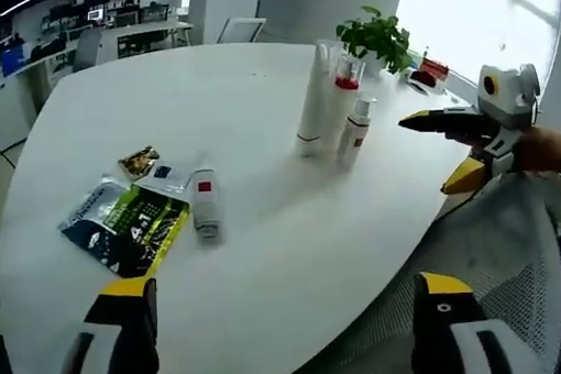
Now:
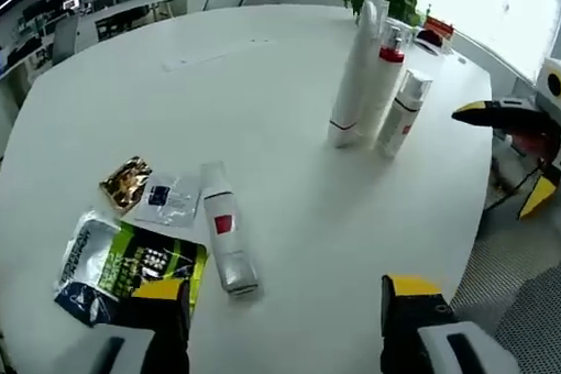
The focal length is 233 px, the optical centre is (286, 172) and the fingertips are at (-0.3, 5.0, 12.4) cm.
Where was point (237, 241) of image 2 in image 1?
[211, 197]
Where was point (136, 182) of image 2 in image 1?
[148, 162]
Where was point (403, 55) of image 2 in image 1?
[357, 84]
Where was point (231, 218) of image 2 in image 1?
[210, 184]
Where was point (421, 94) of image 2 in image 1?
[368, 112]
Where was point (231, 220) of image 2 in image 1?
[209, 185]
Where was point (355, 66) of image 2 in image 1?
[314, 92]
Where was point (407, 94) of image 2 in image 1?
[357, 113]
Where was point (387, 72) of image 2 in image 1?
[342, 97]
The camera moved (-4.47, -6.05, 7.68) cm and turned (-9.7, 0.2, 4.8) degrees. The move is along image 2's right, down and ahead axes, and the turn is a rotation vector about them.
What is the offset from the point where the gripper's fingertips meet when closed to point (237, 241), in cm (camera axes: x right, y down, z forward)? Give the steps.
Same point in image 1: (211, 197)
Lens distortion: small
Corrected for the turn = (211, 197) rotated by (9.7, -0.2, -4.8) degrees = (211, 164)
Disparity in y = 164 - 241 = -77 px
Pixels from centre = 164 - 172 = -8 px
Depth = (focal length · move down - pixels from centre · move ahead) / disparity = (233 · (-6.05) - (-8) · 7.68) / (-77) = (-1409.65 - (-61.44)) / (-77) = -1348.21 / (-77) = 17.5 cm
Right of the camera ≈ -3.9 cm
Down from the camera ≈ 5.4 cm
Offset = (right, down, depth) - fingertips = (-3.9, 5.4, 17.5) - (-0.3, 5.0, 12.4) = (-3.6, 0.4, 5.1) cm
Between the fingers? no
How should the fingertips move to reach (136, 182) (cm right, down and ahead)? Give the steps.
Same point in image 1: (148, 162)
Lens distortion: noticeable, but triangulation still works here
Corrected for the turn = (148, 162) rotated by (9.7, -0.2, -4.8) degrees = (142, 134)
Disparity in y = 134 - 182 = -48 px
Pixels from centre = 134 - 172 = -38 px
Depth = (focal length · move down - pixels from centre · move ahead) / disparity = (233 · (-6.05) - (-38) · 7.68) / (-48) = (-1409.65 - (-291.84)) / (-48) = -1117.81 / (-48) = 23.3 cm
Right of the camera ≈ -17.5 cm
Down from the camera ≈ 1.1 cm
Offset = (right, down, depth) - fingertips = (-17.5, 1.1, 23.3) - (-0.3, 5.0, 12.4) = (-17.2, -3.9, 10.9) cm
Between the fingers? no
